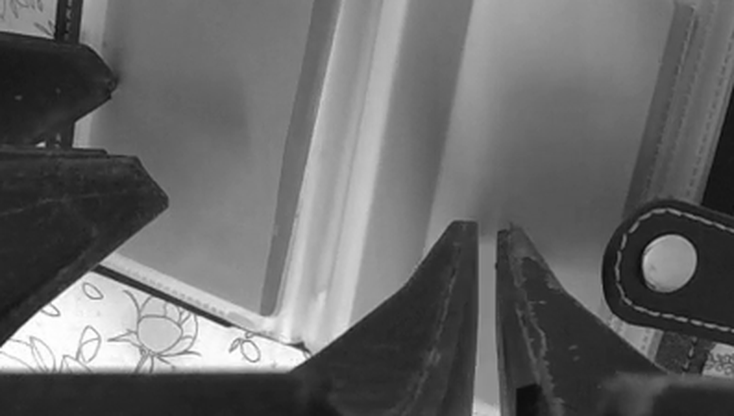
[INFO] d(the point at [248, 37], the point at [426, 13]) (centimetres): 4
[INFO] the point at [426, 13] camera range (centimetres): 15
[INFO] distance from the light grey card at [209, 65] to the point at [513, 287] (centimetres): 9
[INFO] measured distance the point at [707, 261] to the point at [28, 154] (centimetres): 11
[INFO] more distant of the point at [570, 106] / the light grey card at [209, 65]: light grey card at [209, 65]
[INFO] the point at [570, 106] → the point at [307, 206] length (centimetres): 6
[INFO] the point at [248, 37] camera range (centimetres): 17
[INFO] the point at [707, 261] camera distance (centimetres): 12
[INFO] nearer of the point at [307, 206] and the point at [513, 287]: point at [513, 287]
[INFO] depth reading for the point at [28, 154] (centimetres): 13
